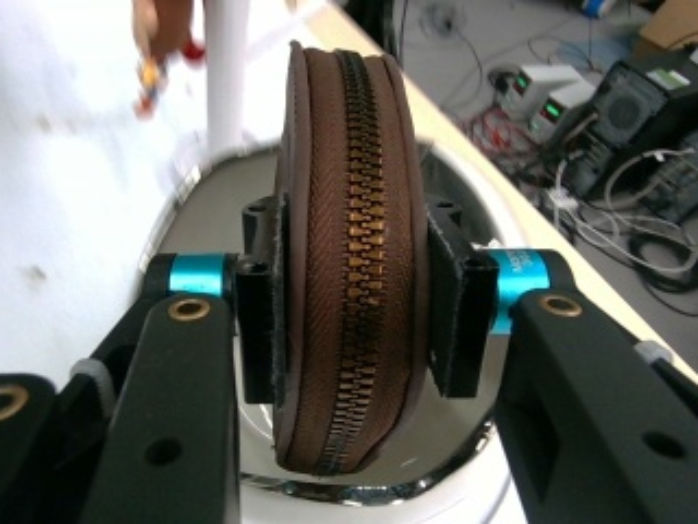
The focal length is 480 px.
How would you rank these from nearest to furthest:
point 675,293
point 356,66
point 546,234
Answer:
point 356,66 → point 546,234 → point 675,293

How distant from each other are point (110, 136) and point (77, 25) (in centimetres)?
14.3

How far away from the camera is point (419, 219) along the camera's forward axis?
95 mm

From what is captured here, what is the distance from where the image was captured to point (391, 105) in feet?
0.343

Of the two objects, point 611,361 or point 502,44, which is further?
point 502,44

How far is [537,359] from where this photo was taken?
0.071 m

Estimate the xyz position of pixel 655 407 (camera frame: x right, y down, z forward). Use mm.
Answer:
(35, 17, 58)

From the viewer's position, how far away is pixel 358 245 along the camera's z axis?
0.294 ft

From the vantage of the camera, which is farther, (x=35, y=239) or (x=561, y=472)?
(x=35, y=239)

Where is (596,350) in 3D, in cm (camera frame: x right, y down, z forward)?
(3.4, 1.2, 6.8)

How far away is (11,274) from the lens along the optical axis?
218 mm

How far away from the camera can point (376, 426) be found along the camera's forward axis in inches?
3.85

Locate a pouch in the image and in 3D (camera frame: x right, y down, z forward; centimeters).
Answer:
[345,252], at (-0.1, -0.2, 8.9)

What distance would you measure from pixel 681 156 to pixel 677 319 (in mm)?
456

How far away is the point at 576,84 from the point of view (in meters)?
1.554

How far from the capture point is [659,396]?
6.0cm

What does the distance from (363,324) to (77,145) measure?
269mm

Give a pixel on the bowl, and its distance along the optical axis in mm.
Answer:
[208,186], 168 mm

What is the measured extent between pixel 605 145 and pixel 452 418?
4.535ft
